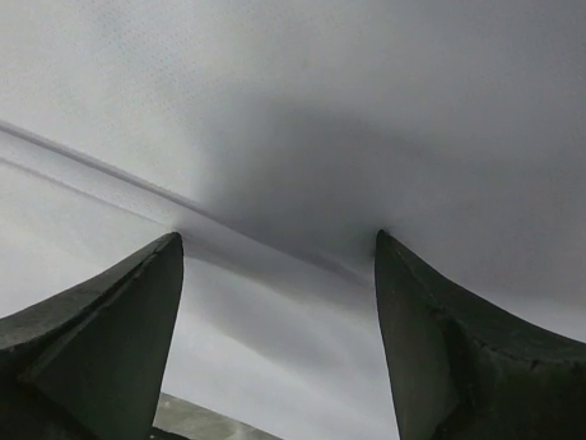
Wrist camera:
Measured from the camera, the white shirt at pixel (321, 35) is 11.1 cm away.
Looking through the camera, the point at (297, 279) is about 16.5 cm away.
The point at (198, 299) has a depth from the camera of 18.0 cm.
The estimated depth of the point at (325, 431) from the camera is 22.2 cm.
